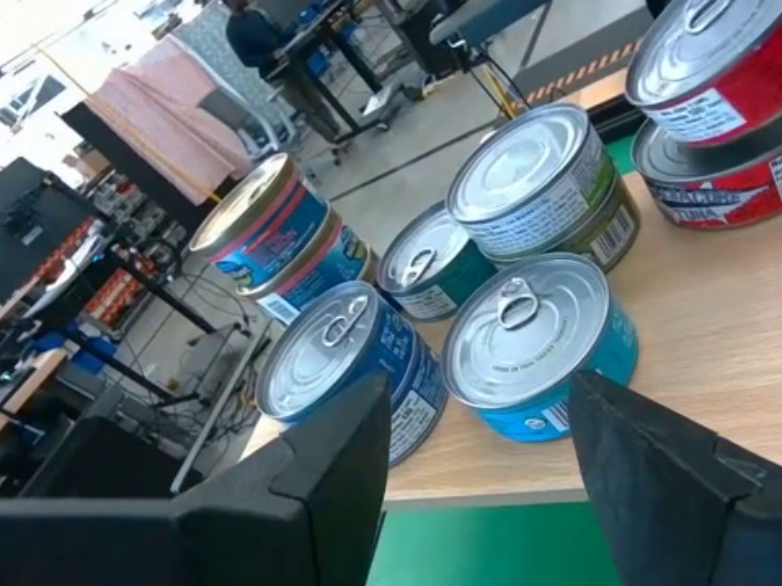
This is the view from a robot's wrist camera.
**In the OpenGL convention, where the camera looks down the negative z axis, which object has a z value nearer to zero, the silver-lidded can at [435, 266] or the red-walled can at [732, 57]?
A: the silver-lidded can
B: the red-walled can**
B

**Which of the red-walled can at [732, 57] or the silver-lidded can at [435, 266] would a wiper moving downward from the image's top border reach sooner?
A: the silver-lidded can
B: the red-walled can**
B

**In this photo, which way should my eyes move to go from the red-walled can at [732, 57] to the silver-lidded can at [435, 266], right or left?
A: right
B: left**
B

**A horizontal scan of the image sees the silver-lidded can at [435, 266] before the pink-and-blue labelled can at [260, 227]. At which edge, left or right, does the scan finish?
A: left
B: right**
A

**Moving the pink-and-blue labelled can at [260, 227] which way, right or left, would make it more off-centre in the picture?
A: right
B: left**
B

